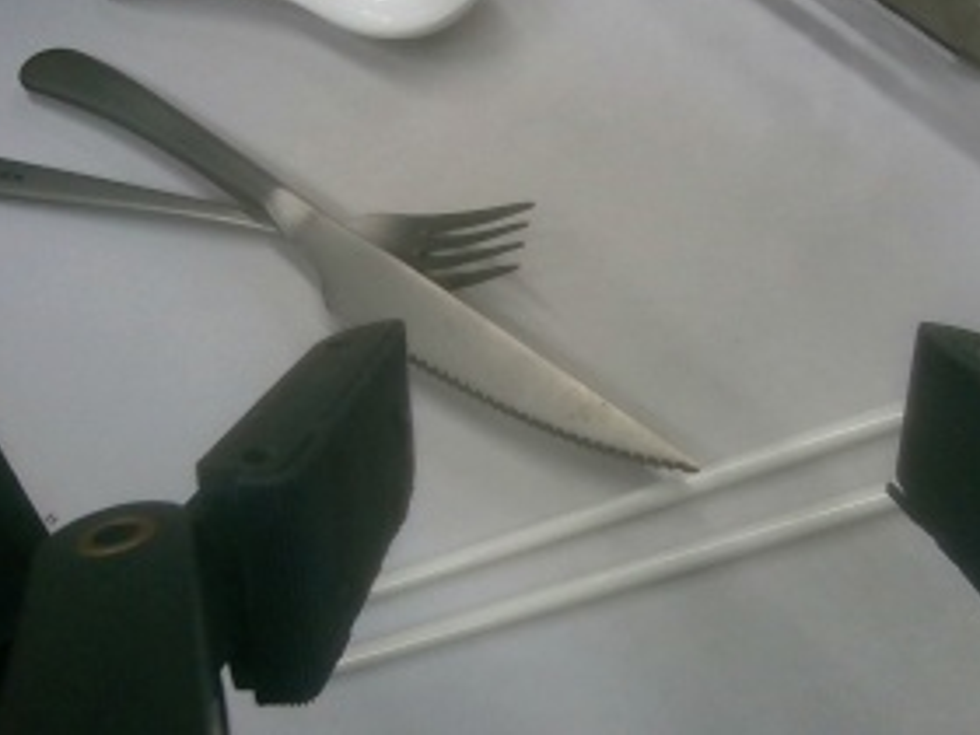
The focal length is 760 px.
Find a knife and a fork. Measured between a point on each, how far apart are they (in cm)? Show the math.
Knife: pixel (467, 351), depth: about 18.2 cm
Fork: pixel (446, 243), depth: about 20.2 cm
Gap across the image: about 2.9 cm
Depth gap = 20.2 - 18.2 = 2.0 cm
Total distance = sqrt(gap across the image^2 + depth gap^2) = sqrt(2.9^2 + 2.0^2) = 3.5 cm
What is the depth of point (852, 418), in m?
0.181
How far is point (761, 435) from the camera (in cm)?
18.1
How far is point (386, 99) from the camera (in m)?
0.222
